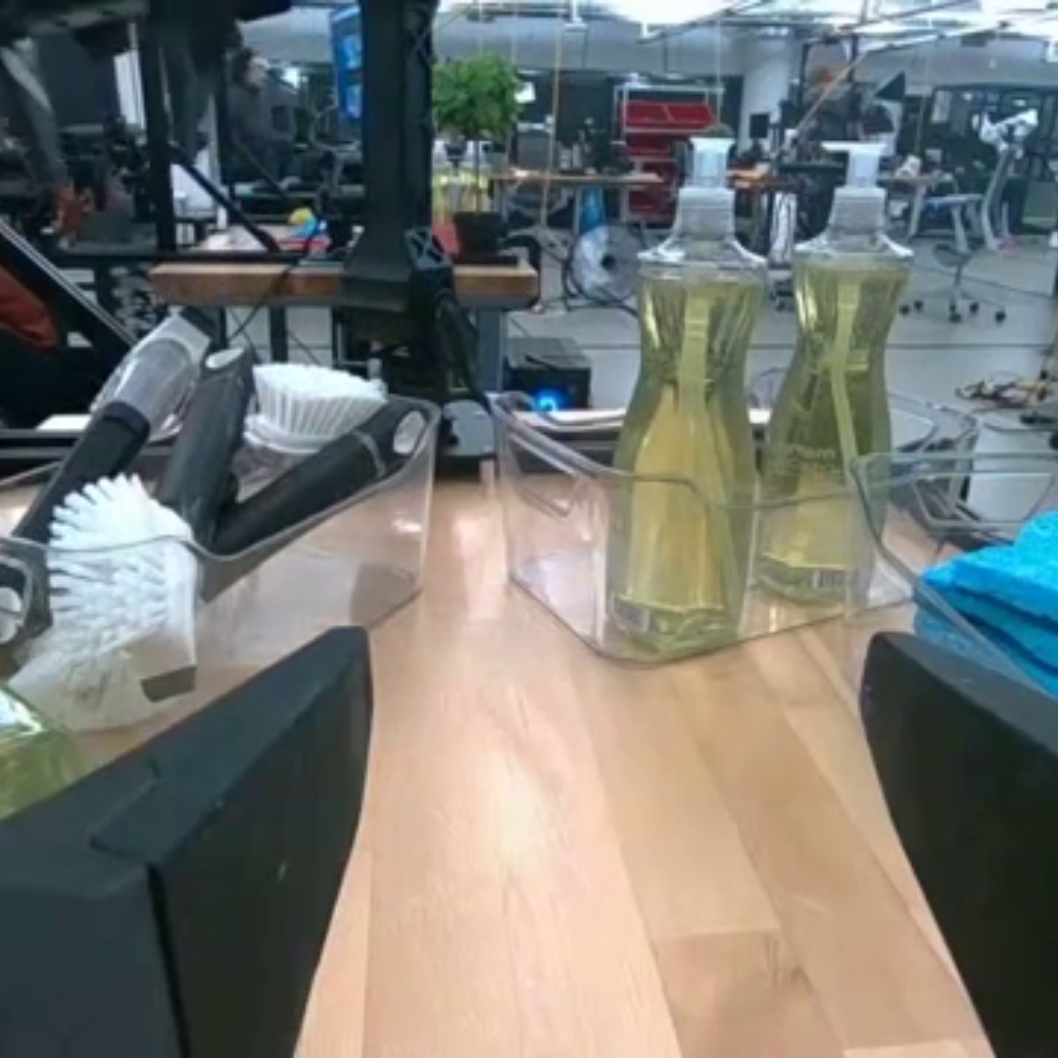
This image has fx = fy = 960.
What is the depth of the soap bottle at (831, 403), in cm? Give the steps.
Real size ≈ 25.1 cm
Endpoints: (804, 600), (868, 146)
Apparent size = √((868 - 804)² + (600 - 146)²) = 458 px
Distance from the camera = focal length · real size / apparent size = 960 · 25.1 / 458 = 52.6 cm
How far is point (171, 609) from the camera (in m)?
0.39
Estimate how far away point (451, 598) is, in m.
0.57
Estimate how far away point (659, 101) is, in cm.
389.4
